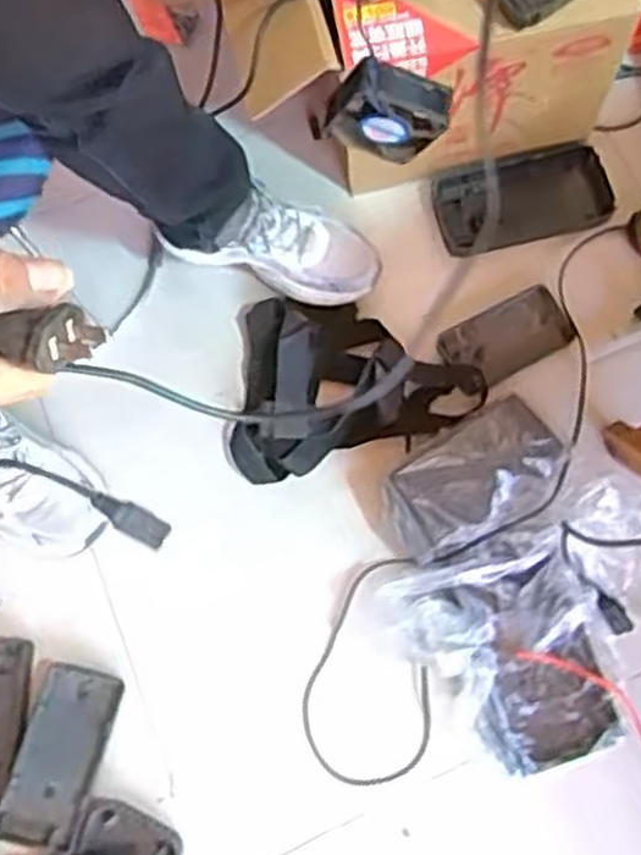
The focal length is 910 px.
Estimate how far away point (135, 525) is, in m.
0.70
